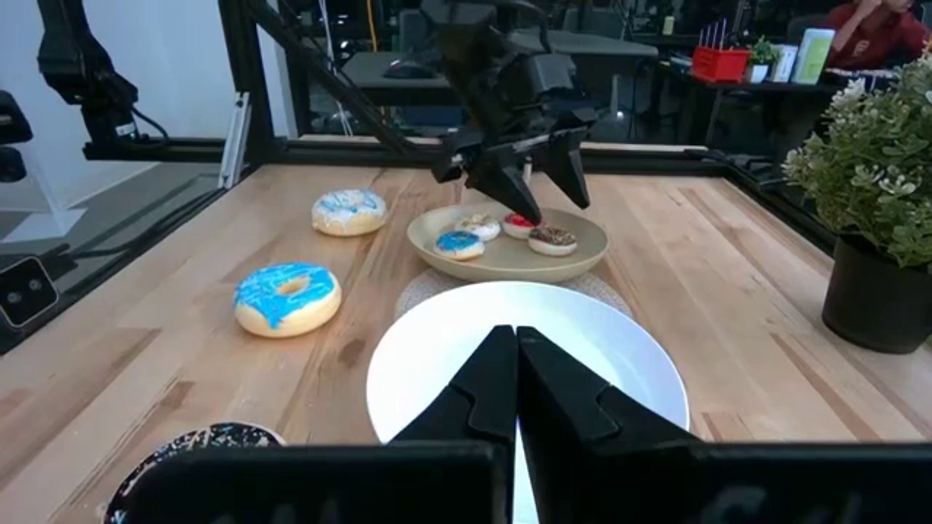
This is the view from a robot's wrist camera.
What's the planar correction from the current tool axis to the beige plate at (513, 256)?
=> Right: 2.7 cm, then down: 10.3 cm
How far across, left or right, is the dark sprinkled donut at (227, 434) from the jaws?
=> Left: 14.0 cm
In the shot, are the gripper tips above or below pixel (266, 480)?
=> Above
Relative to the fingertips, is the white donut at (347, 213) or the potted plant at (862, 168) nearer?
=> The potted plant
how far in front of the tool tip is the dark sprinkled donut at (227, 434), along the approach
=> About 10.4 cm
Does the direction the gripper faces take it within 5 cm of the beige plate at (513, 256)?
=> No
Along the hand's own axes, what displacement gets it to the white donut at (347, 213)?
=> Left: 15.0 cm, then down: 7.4 cm, then forward: 40.9 cm
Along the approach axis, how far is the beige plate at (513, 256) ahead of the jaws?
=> About 34.9 cm
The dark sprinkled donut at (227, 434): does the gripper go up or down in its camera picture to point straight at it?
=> Down
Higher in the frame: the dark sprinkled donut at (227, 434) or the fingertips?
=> The fingertips
